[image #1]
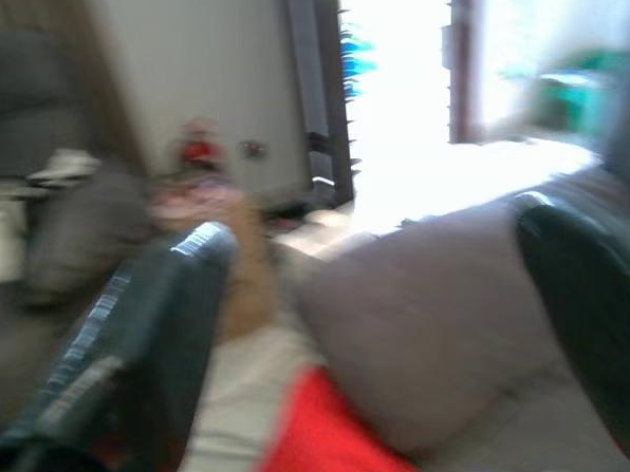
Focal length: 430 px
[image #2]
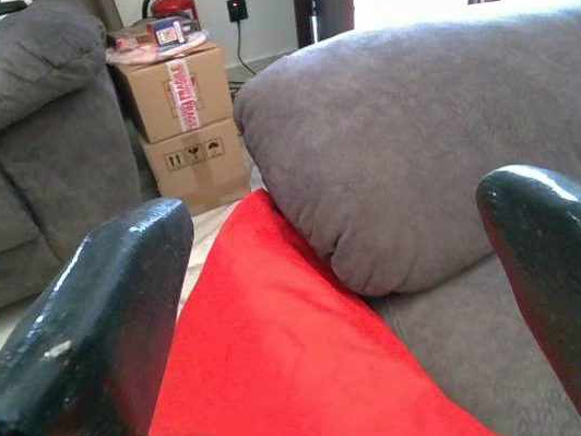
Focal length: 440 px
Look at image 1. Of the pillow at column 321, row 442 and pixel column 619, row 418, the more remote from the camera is the pillow at column 321, row 442.
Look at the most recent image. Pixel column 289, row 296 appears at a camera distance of 32.9 cm.
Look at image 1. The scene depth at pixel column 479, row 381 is 45.6 cm.
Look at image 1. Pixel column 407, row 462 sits 45.0 cm from the camera.
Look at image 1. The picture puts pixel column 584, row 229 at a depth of 7.6 cm.
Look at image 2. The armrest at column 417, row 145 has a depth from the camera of 34.5 cm.
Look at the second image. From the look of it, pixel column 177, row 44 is 99.7 cm from the camera.
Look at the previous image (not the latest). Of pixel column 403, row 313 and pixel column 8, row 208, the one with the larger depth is pixel column 8, row 208.
